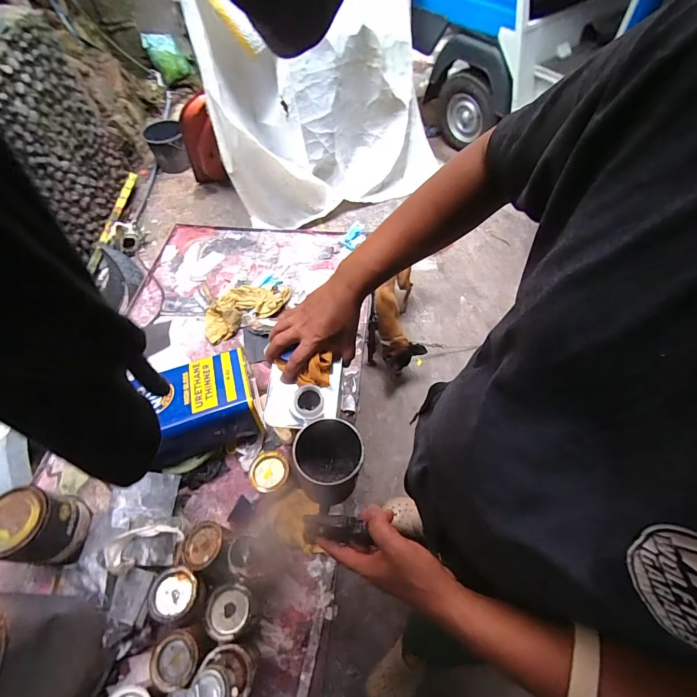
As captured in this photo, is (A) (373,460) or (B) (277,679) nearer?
(B) (277,679)

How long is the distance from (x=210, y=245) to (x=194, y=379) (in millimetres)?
544

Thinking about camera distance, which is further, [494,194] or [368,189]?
[368,189]

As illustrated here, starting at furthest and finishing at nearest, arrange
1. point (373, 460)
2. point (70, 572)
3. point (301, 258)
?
point (373, 460), point (301, 258), point (70, 572)

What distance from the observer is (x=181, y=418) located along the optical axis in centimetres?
67.1

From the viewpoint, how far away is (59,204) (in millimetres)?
1901

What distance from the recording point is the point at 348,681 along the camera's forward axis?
110.5 centimetres

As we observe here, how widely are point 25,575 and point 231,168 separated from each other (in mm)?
1788

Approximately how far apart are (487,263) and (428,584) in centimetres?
185.7

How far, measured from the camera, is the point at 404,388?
62.55 inches

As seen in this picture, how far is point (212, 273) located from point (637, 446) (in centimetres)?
104.8

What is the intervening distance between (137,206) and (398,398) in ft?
7.009

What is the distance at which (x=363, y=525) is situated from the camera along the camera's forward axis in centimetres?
43.4

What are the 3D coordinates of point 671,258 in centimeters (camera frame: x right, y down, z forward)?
(18.2, -5.1, 21.2)

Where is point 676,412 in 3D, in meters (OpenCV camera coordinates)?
(0.186, 0.036, 0.214)

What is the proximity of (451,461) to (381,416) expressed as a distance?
115.4 centimetres

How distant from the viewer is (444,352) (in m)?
1.669

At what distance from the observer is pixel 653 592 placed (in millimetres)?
229

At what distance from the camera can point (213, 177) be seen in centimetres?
245.2

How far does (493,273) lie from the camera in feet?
6.445

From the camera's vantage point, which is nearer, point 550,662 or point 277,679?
point 550,662

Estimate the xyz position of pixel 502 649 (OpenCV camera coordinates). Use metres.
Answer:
(0.140, 0.274, 0.342)

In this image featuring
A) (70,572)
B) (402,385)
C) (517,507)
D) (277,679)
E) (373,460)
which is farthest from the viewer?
(402,385)
